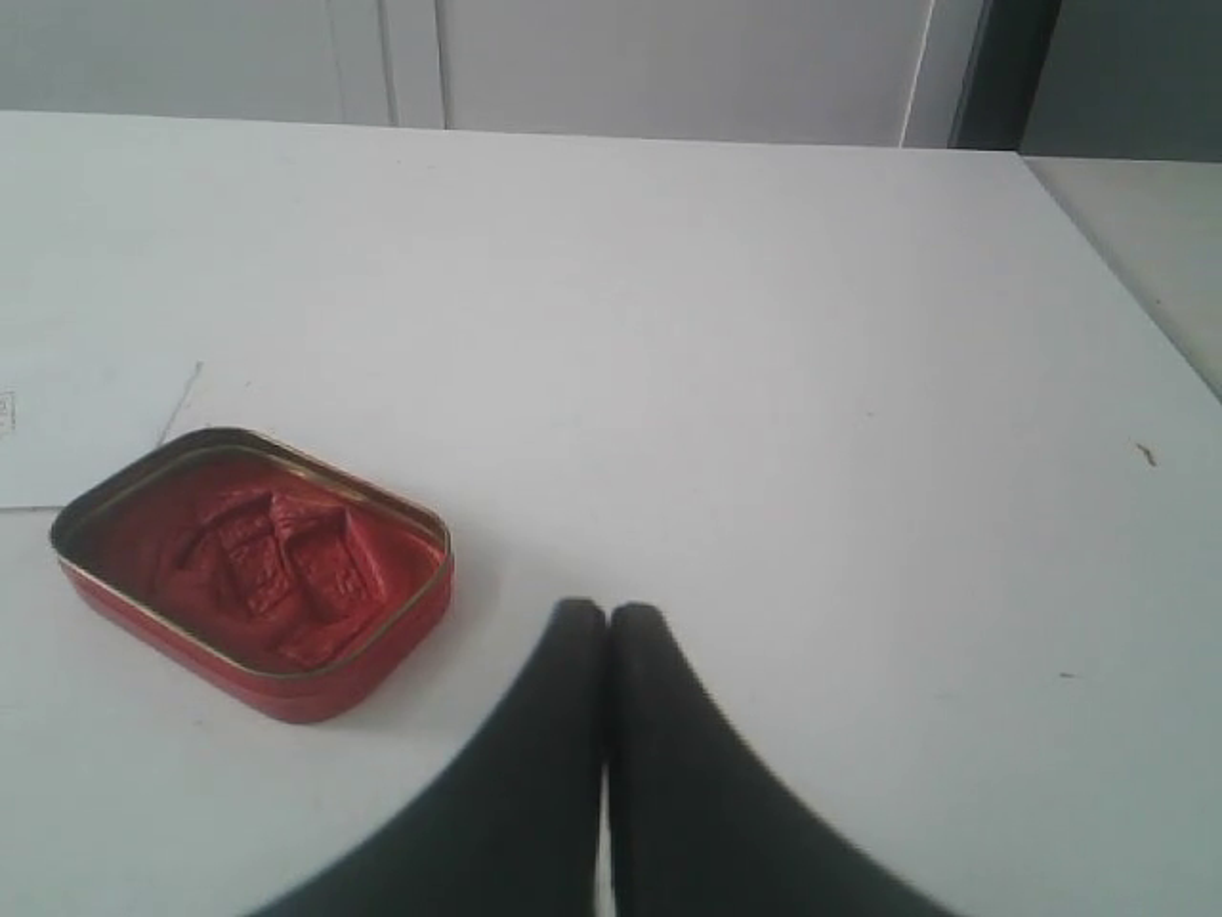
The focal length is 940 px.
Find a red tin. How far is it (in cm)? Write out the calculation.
Position in the image: (277, 574)
Opposite edges: (190, 668), (312, 458)
Size in the image = sqrt((312 - 190)**2 + (668 - 458)**2) = 243 px
Real size ~ 8.8 cm
Distance from the camera = focal length * real size / size in the image = 940 * 8.8 / 243 = 34.0 cm
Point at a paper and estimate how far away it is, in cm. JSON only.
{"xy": [83, 415], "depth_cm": 42.3}
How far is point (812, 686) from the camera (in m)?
0.31
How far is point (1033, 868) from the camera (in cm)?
25.8
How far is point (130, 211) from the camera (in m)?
0.60
